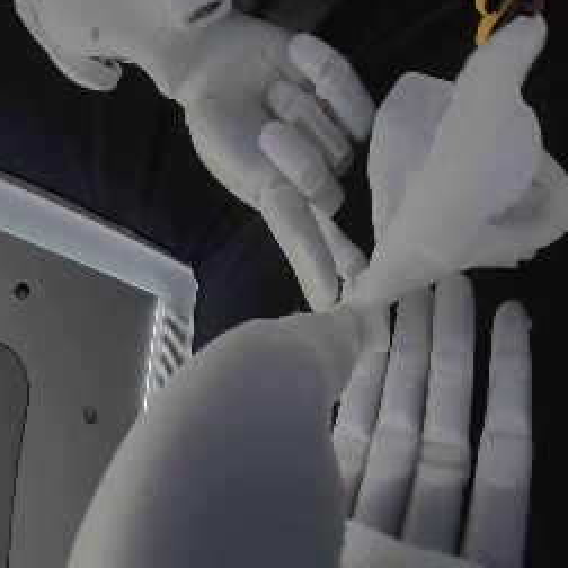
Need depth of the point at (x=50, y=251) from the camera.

1.29 metres

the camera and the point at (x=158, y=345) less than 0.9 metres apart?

No

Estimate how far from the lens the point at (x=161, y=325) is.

1.51 metres

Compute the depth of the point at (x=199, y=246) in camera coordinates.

1.69 metres

